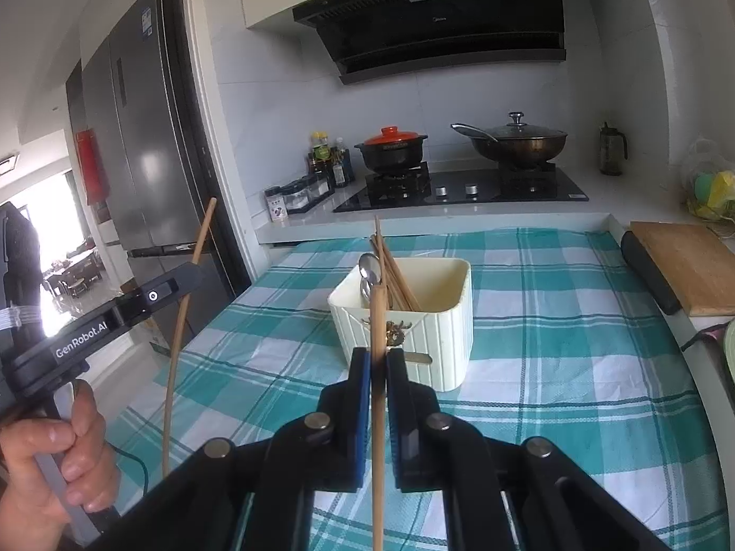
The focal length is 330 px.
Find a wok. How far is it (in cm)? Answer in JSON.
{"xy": [517, 144], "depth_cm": 78.2}
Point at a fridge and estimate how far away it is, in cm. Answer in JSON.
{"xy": [156, 199], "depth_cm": 103.2}
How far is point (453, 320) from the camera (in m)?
0.33
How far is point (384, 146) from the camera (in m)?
0.97
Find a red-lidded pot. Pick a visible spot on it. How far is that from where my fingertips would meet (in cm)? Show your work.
Where the fingertips would meet: pixel (378, 360), depth ≈ 12.9 cm
Red-lidded pot: pixel (391, 152), depth ≈ 97.7 cm
Ahead = object depth - fingertip depth = 97.7 - 12.9 = 84.8 cm
Right of the fingertips ≈ 4.7 cm
Down from the fingertips ≈ -41.1 cm
Distance = √(ahead² + right² + down²) = √(84.8² + 4.7² + (-41.1)²) = 94.4 cm
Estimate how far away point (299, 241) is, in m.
0.98
